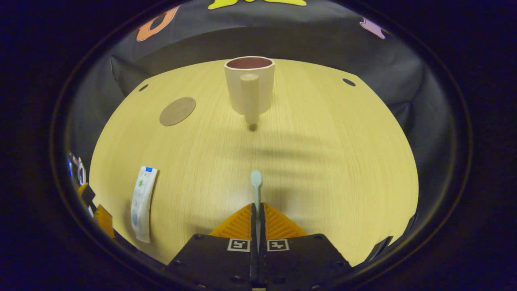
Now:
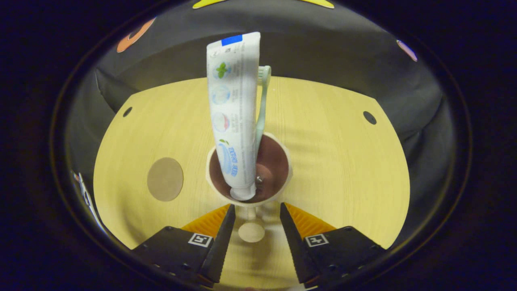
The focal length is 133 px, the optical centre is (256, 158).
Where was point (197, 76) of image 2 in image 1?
[207, 60]
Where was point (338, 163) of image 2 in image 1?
[319, 98]
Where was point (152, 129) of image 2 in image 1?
[170, 89]
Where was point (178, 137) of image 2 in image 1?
[193, 88]
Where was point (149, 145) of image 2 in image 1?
[167, 97]
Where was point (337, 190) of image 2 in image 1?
[322, 113]
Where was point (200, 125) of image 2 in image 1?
[212, 81]
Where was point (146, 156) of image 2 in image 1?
[163, 103]
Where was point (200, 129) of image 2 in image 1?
[211, 82]
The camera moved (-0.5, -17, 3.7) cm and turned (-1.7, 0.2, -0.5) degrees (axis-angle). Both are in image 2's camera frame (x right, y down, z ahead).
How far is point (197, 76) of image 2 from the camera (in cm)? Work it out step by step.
Match in image 1: (207, 60)
Lens distortion: too large to triangulate
Depth: about 32.7 cm
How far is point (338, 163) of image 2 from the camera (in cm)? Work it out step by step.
Match in image 1: (319, 98)
Lens distortion: too large to triangulate
Depth: about 21.1 cm
